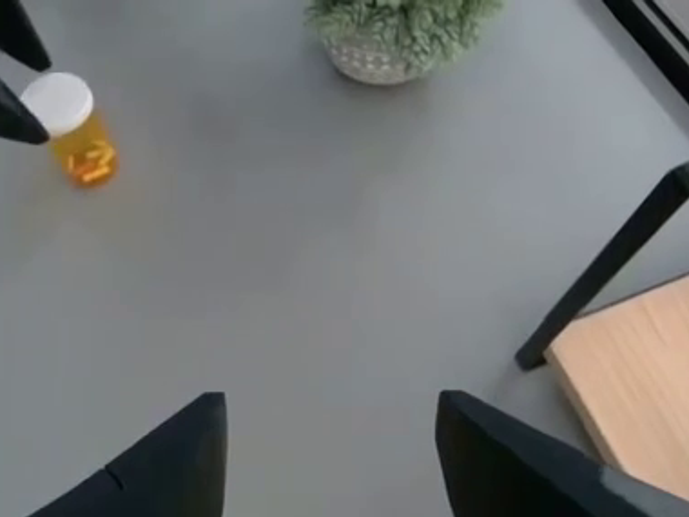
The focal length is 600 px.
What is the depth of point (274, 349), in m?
0.361
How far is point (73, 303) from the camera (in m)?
0.384
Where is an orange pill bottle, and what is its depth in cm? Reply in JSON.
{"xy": [58, 97], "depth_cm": 36.4}
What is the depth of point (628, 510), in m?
0.063
